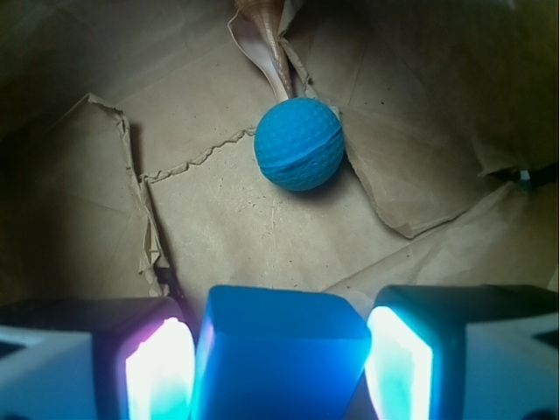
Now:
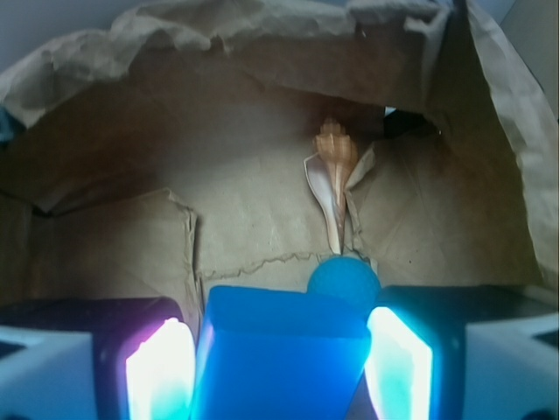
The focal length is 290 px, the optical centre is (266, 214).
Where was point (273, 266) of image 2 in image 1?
[224, 150]
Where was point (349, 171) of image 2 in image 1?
[278, 15]
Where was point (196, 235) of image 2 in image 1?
[135, 141]
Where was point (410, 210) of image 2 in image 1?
[369, 47]
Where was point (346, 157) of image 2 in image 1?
[270, 1]
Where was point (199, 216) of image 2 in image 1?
[136, 123]
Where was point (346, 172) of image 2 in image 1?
[275, 18]
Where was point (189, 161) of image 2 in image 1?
[118, 73]
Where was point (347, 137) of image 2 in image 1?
out of view
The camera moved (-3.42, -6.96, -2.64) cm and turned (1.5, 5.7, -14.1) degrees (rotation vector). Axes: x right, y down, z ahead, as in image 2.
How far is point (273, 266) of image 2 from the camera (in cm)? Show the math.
In image 1: (224, 150)
Lens distortion: small
Corrected for the turn = (224, 150) rotated by (-1.5, -5.7, 14.1) degrees = (211, 145)
Parallax in y = 145 - 266 = -121 px
Pixels from centre = 145 - 214 = -69 px
Depth = (focal length × move down - pixels from centre × move ahead) / parallax = (290 × (-6.96) - (-69) × (-2.64)) / (-121) = (-2018.4 - 182.16) / (-121) = -2200.56 / (-121) = 18.2 cm
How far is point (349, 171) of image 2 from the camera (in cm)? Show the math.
In image 1: (278, 15)
Lens distortion: too large to triangulate
Depth by eye ≈ 17.4 cm
